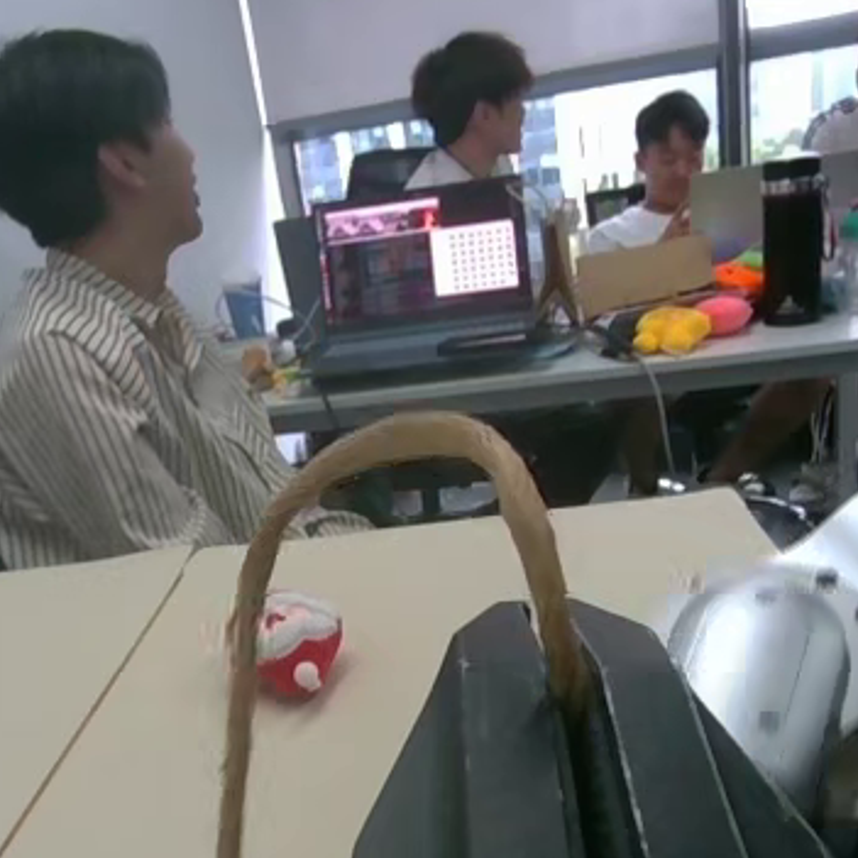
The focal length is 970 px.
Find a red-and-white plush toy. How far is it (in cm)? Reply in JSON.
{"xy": [299, 627], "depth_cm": 53.4}
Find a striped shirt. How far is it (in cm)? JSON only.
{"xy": [121, 438], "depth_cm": 88.9}
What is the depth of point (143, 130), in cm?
94.3
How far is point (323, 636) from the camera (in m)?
0.532
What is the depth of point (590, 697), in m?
0.075
